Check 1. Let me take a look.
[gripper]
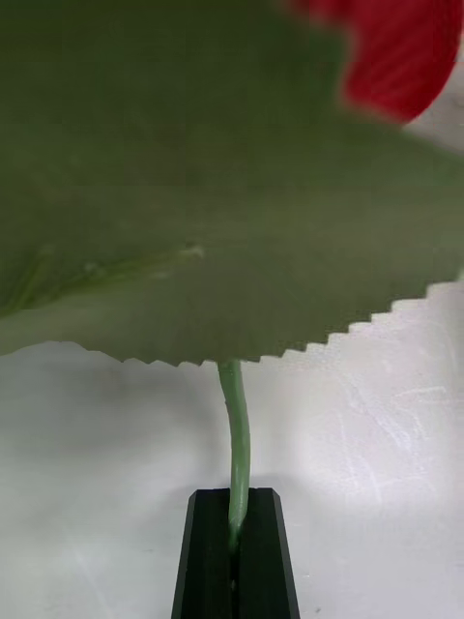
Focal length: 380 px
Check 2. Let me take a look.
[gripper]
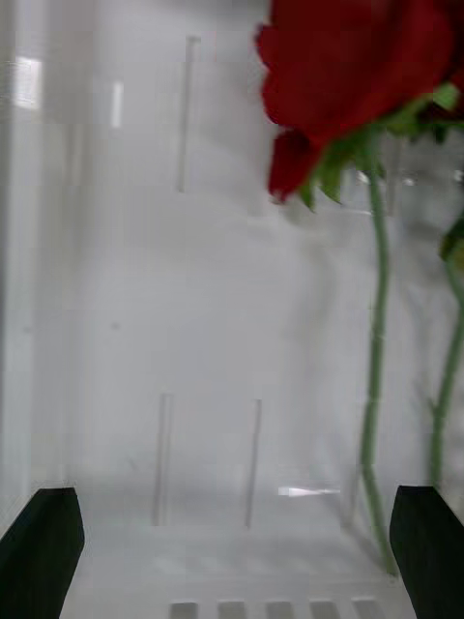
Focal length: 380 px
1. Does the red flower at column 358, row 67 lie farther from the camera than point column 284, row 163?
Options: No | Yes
No
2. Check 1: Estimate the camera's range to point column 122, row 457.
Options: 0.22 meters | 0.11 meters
0.11 meters
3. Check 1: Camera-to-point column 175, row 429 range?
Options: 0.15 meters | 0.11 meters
0.11 meters
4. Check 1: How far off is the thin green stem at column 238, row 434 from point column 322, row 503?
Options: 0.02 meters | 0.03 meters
0.03 meters
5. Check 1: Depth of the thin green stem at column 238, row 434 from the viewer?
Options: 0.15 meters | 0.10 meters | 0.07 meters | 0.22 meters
0.10 meters
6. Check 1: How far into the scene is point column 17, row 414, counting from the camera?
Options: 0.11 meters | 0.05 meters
0.11 meters
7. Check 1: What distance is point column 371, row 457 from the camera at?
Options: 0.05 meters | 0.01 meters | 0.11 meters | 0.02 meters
0.11 meters
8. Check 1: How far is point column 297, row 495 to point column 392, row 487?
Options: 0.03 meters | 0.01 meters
0.03 meters
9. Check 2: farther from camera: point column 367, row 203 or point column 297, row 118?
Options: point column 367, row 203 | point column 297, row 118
point column 367, row 203
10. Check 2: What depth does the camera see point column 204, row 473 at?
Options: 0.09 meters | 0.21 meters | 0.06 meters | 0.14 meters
0.21 meters
